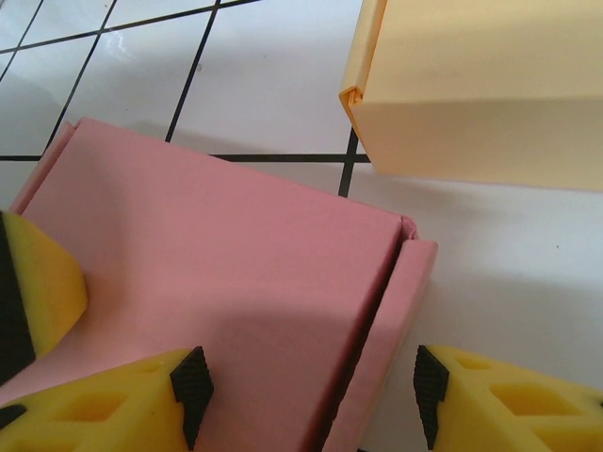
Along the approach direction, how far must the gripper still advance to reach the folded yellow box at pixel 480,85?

3.0 cm.

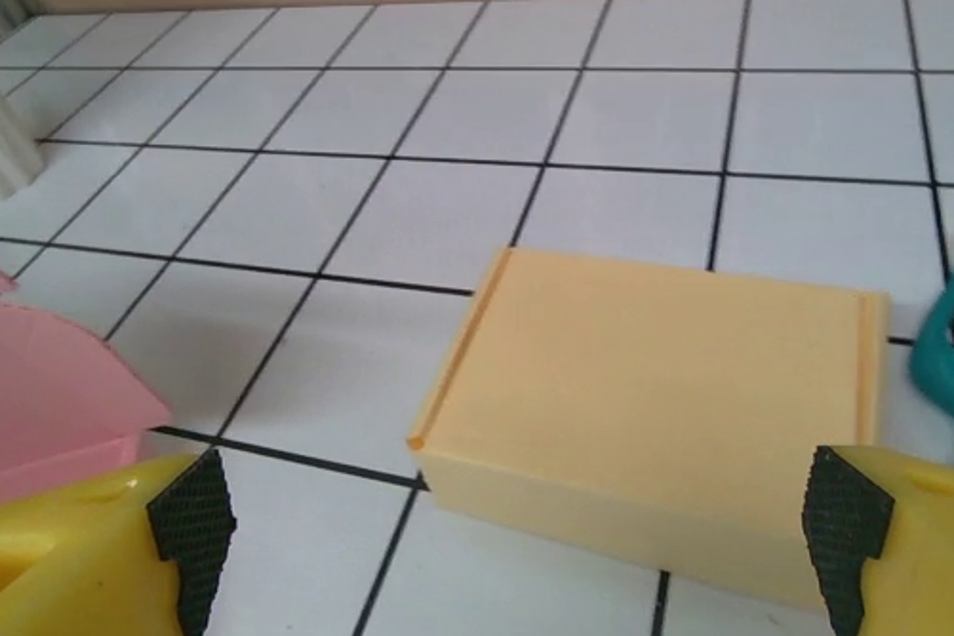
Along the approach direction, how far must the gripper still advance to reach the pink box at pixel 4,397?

13.7 cm.

